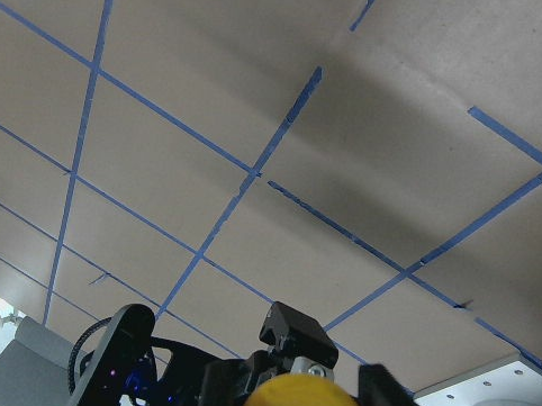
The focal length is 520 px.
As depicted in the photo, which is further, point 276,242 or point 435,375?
point 435,375

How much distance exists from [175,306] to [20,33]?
0.556 metres

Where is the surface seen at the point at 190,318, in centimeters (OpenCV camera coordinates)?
(-15.8, 22.7, 102.1)

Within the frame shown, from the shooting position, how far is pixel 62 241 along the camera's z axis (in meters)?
1.019

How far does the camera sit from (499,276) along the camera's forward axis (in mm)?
627

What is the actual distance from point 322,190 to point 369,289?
0.181 metres

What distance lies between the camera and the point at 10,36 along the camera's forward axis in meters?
0.688

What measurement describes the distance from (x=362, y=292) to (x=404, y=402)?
63.3cm

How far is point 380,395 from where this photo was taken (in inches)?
5.39

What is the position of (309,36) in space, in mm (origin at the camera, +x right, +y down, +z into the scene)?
(38, -163, 515)

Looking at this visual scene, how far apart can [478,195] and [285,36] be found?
263 mm

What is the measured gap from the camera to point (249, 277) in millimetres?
839

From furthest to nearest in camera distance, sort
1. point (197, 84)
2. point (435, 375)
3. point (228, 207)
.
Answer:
1. point (435, 375)
2. point (228, 207)
3. point (197, 84)

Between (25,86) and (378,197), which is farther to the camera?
(25,86)

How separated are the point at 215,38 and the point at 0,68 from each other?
0.373 meters

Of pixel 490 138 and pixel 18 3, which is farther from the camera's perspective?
pixel 18 3

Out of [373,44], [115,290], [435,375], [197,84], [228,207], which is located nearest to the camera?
[373,44]

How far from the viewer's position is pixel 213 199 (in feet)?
2.446

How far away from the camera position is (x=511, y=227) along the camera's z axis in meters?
0.573

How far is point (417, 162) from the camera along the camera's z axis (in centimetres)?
56.4

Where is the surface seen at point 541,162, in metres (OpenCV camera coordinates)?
(0.260, -0.039, 0.508)

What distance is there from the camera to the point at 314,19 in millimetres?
502

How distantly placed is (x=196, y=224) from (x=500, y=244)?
428mm
